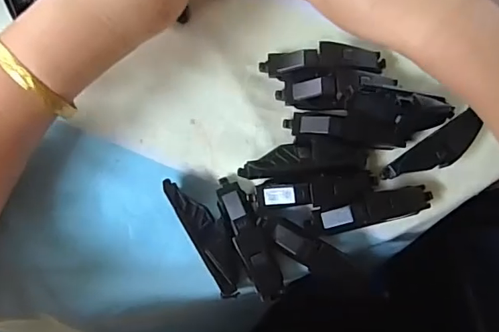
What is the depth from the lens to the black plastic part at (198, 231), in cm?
29.6
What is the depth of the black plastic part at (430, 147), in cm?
31.1
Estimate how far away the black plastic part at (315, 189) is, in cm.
29.9
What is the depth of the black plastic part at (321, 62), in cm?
31.4
